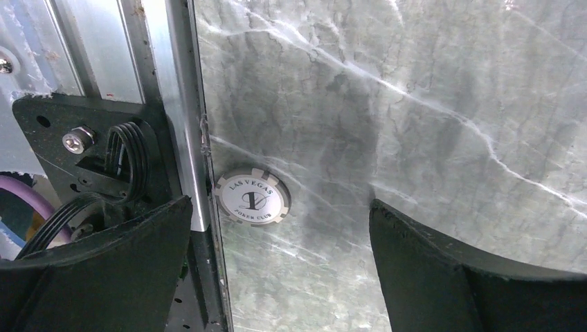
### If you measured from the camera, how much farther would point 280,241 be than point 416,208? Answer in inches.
1.2 inches.

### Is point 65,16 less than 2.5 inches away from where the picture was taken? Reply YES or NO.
NO.

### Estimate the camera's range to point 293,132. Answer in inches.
5.2 inches.

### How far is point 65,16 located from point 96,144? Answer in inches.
2.2 inches.

